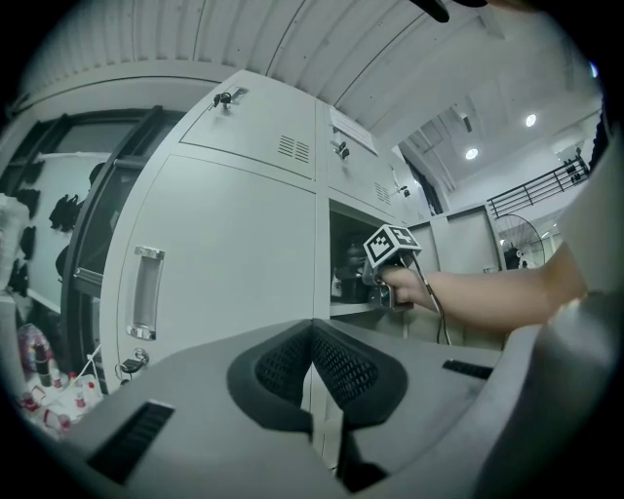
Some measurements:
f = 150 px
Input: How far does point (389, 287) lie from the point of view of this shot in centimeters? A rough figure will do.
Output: Roughly 26 cm.
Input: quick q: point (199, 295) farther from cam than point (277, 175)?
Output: No.
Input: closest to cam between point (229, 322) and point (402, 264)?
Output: Point (229, 322).
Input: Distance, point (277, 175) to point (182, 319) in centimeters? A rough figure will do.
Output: Roughly 26 cm.
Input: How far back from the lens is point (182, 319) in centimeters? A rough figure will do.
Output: Roughly 13 cm.
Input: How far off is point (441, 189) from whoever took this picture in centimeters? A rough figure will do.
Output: Roughly 462 cm.
